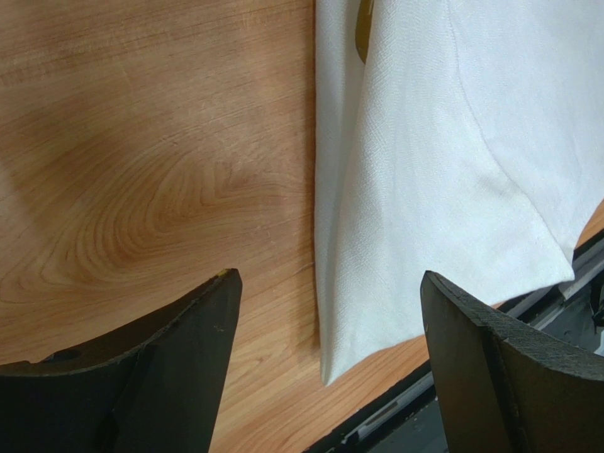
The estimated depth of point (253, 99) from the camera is 16.9 cm.
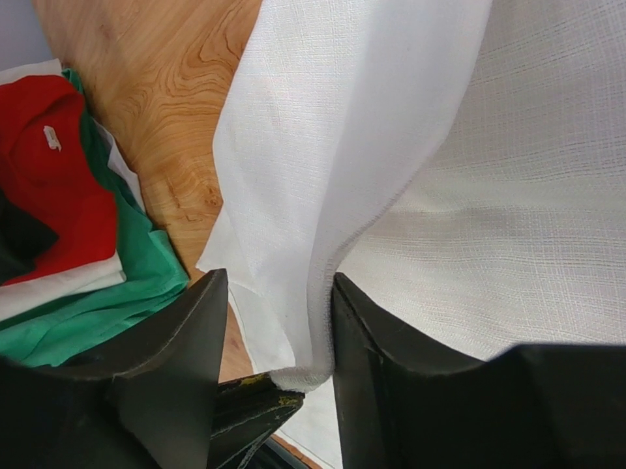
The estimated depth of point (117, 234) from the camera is 48.9 cm.
